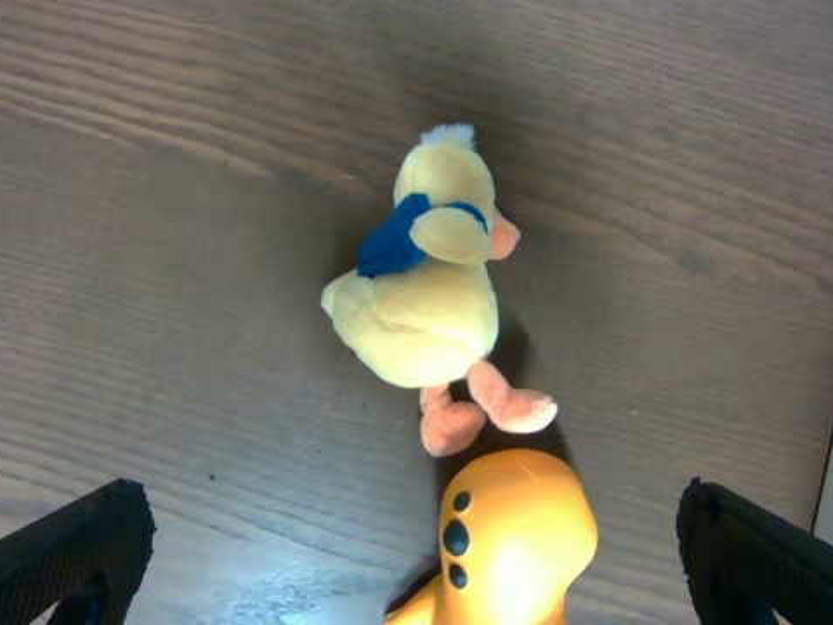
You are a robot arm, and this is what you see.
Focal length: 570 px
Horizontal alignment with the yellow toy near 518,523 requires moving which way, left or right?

Compared with the jaws, the yellow toy near 518,523 is off to the right.

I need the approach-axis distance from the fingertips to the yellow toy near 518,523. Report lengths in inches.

In the gripper's forward direction, the gap from the tips to the yellow toy near 518,523 measures 3.6 inches.

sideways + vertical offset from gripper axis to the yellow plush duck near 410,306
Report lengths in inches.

In gripper coordinates, pointing the fingers straight at the yellow plush duck near 410,306 calls for a shift of 0.1 inches right and 1.0 inches down.

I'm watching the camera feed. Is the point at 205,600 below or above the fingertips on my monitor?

The point at 205,600 appears below the fingertips in the image.

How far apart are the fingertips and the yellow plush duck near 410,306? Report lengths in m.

From the end effector fingertips to the yellow plush duck near 410,306 it is 0.137 meters.

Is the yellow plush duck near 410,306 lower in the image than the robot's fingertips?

No.

